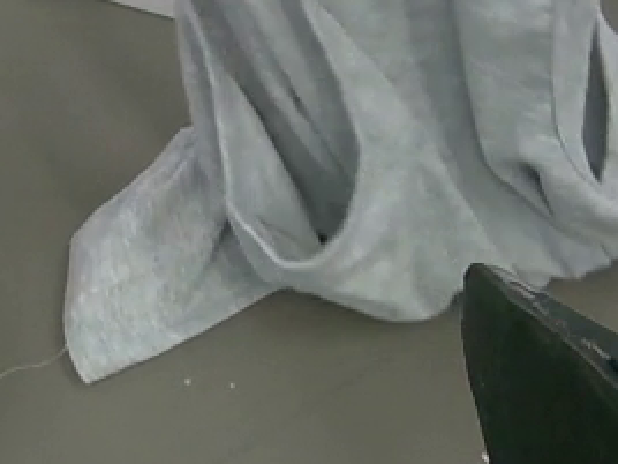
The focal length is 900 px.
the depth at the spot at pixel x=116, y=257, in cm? Around 43.1 centimeters.
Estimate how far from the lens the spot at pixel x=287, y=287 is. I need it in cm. It's 46.6 centimeters away.
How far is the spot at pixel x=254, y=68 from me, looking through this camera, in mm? The camera is 372 millimeters from the spot at pixel x=254, y=68.
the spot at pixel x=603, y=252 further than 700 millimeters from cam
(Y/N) N.
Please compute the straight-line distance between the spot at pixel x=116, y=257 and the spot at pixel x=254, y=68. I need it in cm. It comes to 12.2 centimeters.
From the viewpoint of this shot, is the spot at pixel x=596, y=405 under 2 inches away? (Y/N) N.
